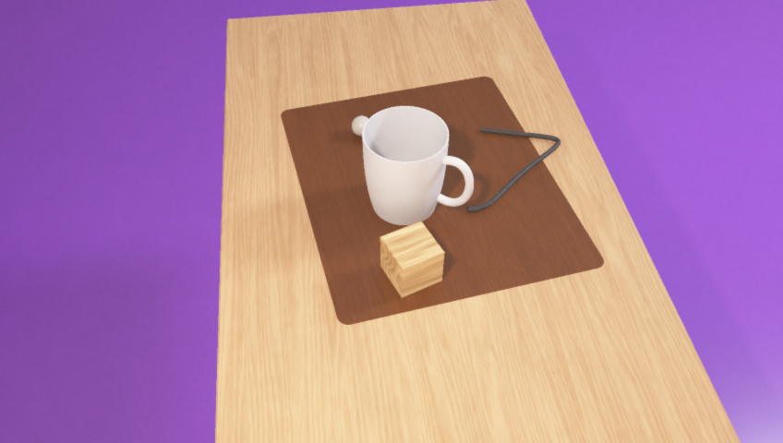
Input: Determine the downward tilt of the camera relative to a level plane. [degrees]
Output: ~47°.
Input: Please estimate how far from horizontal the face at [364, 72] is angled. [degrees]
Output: ~0°.
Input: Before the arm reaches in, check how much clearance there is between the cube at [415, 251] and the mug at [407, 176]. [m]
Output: ~0.033 meters.
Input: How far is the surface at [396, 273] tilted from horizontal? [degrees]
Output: ~90°.
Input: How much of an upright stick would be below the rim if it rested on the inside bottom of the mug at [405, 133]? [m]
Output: ~0.109 meters.
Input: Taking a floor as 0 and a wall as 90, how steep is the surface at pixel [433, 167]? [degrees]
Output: ~89°.
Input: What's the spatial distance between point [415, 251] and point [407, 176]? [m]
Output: ~0.086 meters.
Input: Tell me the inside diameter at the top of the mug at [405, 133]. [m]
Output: ~0.096 meters.
